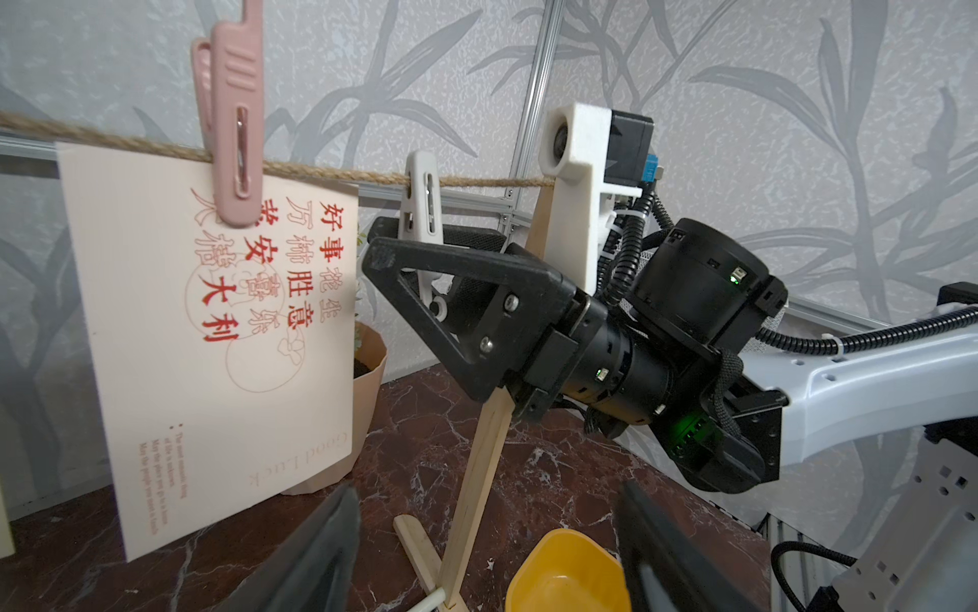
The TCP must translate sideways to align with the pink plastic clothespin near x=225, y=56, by 8 centimetres left.
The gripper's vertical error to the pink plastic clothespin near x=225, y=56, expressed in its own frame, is 10 centimetres up.
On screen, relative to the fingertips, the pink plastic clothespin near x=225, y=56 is higher.
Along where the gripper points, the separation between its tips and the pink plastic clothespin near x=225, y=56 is 6 centimetres.
